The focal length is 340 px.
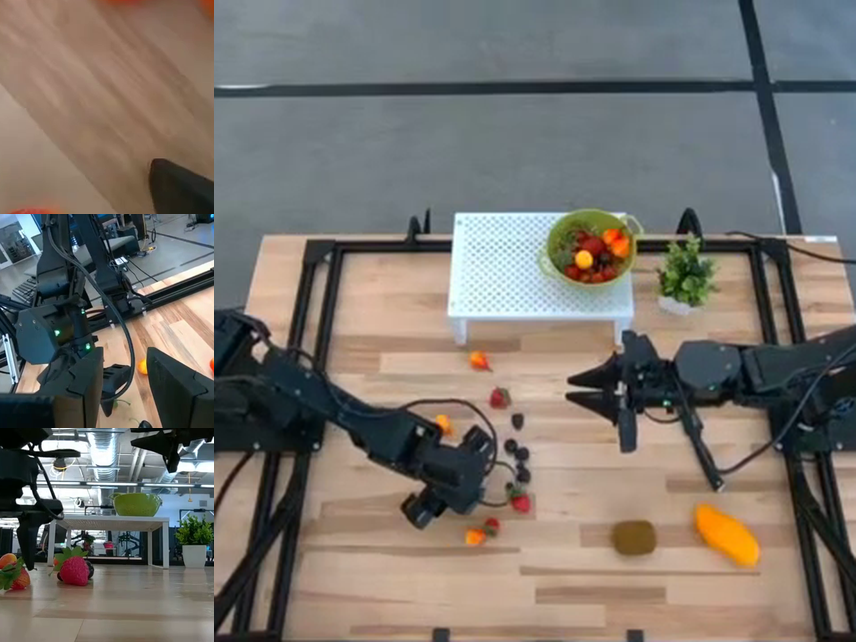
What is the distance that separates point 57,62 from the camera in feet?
0.38

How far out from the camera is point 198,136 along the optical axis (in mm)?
114

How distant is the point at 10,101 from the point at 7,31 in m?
0.02

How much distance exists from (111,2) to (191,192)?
0.07m

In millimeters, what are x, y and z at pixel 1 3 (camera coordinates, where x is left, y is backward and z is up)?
(37, -114, 36)

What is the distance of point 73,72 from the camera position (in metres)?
0.11

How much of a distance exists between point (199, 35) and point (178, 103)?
0.074 ft

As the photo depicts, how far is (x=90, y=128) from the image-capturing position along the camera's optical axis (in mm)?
114

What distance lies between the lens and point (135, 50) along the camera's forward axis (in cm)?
11.4

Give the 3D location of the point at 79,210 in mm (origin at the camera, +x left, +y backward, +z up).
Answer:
(10, -114, -35)

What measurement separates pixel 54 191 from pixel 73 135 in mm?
20

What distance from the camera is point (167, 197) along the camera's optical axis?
0.322 feet

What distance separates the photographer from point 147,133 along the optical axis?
114 millimetres

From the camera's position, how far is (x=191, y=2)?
11.5 centimetres

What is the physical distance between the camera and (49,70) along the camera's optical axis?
11.4 centimetres

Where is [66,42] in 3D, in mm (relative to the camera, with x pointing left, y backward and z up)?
(14, -114, 22)

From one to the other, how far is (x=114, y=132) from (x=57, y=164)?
0.02 meters

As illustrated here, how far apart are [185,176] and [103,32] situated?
0.05 metres
